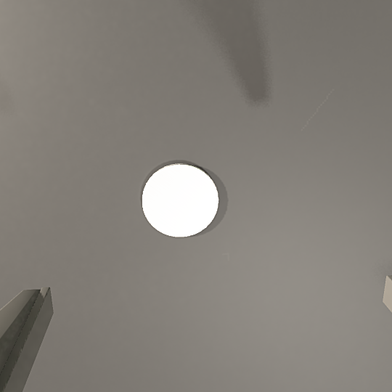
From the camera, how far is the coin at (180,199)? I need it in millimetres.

About 148 mm from the camera.

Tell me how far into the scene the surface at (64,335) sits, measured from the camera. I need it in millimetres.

The depth is 163 mm.

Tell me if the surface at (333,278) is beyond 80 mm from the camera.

Yes.

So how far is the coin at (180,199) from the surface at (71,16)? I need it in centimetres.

Best guess: 6 cm.

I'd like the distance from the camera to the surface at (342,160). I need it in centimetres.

Around 15 cm.

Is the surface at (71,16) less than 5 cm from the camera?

No.

